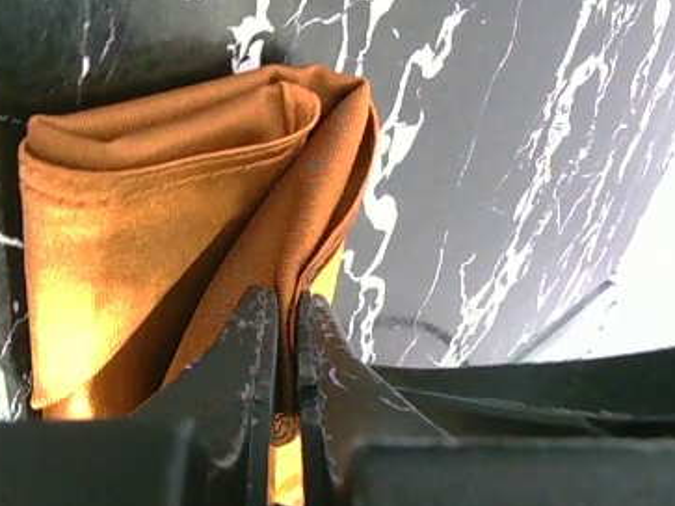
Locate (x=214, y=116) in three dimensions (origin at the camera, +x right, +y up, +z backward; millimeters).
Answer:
(-25, 28, -147)

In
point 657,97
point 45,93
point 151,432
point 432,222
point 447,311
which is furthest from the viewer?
point 657,97

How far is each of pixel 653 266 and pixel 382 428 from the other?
2.027 ft

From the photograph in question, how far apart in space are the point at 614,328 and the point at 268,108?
0.60 m

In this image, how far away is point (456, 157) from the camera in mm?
276

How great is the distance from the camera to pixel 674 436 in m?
0.15

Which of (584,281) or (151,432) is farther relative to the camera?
(584,281)

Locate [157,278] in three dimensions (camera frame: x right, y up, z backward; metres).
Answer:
(-0.039, -0.005, -0.154)

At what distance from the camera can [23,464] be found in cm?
3.3

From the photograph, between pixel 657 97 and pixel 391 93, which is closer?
pixel 391 93

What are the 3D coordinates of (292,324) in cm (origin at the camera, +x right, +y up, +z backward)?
(-0.8, -1.2, -12.4)

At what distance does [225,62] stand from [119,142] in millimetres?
39

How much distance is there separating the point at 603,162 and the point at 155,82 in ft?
1.13

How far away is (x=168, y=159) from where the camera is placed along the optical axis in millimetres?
140

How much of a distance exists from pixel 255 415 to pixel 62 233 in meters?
0.07

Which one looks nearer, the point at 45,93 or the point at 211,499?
the point at 211,499

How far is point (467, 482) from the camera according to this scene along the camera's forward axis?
0.111 ft

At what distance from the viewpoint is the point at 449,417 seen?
162 mm

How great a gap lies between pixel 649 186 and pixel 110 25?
0.51 meters

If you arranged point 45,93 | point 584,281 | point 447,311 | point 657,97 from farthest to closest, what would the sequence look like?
point 584,281
point 657,97
point 447,311
point 45,93

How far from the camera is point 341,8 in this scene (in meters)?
0.18

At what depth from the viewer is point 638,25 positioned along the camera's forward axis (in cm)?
35.6

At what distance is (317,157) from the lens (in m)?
0.16
